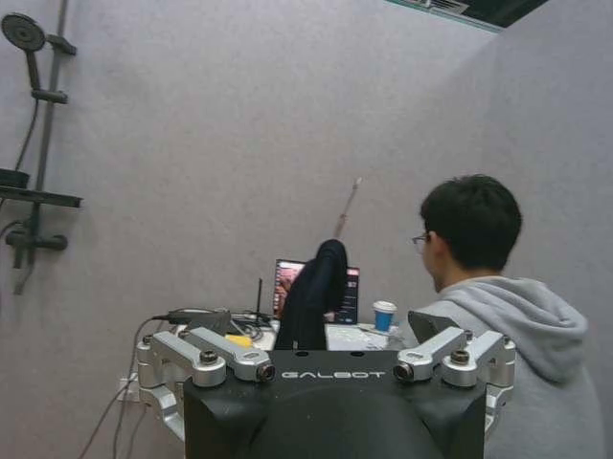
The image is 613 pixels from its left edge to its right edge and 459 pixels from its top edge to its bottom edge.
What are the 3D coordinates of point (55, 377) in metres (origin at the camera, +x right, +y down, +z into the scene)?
(-0.921, 0.592, 1.208)

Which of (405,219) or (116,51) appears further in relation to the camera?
(405,219)

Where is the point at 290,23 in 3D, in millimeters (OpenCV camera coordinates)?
(-65, -821, 1400)

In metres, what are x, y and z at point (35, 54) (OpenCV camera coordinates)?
(-0.946, -0.570, 1.157)

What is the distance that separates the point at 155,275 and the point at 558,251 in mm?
1496

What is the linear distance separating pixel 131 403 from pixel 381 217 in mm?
1279

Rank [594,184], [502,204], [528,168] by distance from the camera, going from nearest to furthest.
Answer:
[502,204], [594,184], [528,168]

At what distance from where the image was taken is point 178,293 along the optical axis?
51.43 inches

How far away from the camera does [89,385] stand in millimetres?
1235

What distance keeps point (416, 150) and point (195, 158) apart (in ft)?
3.302

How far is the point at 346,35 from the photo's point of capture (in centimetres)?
147.0

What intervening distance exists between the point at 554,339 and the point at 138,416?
4.638 ft

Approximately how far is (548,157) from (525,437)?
1117 millimetres

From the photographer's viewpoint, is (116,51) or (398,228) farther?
(398,228)

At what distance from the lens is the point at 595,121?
1114 millimetres

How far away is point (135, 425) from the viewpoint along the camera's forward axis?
127.6cm

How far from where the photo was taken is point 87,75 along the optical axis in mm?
1206

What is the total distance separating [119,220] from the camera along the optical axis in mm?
1247

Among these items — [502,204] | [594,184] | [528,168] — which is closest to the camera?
[502,204]

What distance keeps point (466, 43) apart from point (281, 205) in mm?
1241

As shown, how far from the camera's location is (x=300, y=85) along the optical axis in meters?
1.421

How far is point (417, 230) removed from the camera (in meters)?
1.600
